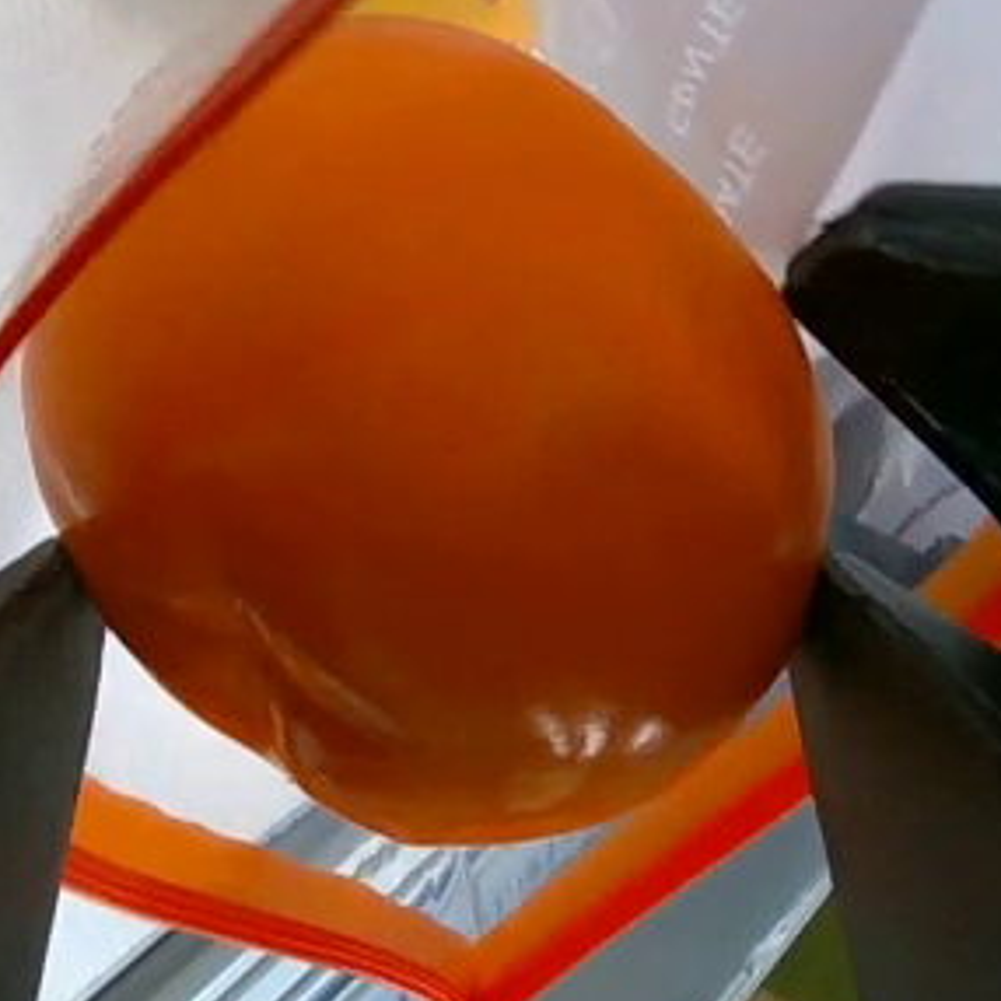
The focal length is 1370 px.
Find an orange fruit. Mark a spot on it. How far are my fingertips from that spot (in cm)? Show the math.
Where the fingertips would meet: pixel (453, 564), depth ≈ 14.9 cm
Orange fruit: pixel (432, 442), depth ≈ 11.5 cm
Ahead = object depth - fingertip depth = 11.5 - 14.9 = -3.4 cm
Right of the fingertips ≈ -0.1 cm
Down from the fingertips ≈ -1.5 cm
Total distance = sqrt(ahead^2 + right^2 + down^2) = sqrt((-3.4)^2 + (-0.1)^2 + (-1.5)^2) = 3.7 cm
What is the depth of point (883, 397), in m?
0.133
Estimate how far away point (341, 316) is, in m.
0.114
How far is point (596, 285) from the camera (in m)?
0.118
